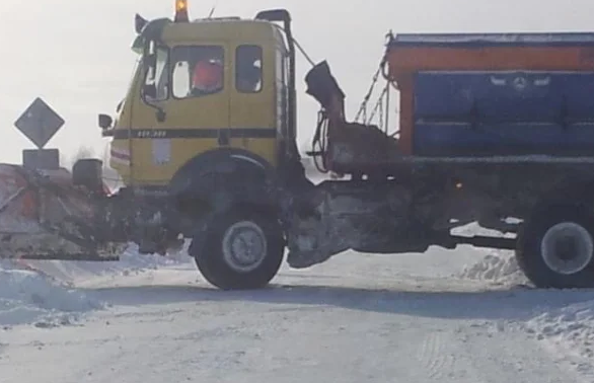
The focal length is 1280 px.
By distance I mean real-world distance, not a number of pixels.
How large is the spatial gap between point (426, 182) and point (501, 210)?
1.13 metres

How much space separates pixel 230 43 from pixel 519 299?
5307mm

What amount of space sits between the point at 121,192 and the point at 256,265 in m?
2.22

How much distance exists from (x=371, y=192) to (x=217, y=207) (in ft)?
7.12

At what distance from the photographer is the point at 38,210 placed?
18463 millimetres

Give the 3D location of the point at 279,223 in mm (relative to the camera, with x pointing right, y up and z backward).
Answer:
(-248, -448, -18023)

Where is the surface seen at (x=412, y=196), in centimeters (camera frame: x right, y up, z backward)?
(162, -6, -1799)

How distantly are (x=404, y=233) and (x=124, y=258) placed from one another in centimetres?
853

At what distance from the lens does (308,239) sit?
17964 millimetres

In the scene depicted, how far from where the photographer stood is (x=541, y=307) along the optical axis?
15.3 meters

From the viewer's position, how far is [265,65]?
58.3 ft

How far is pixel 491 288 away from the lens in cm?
1892

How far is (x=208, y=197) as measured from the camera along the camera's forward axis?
1784 cm

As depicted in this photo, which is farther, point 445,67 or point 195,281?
point 195,281

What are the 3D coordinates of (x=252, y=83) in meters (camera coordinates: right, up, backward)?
(-0.61, 1.50, -17.78)

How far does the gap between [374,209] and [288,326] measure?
15.8 ft

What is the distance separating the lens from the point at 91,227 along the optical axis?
725 inches

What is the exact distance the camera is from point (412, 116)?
1756 centimetres

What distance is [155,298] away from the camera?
17.1m
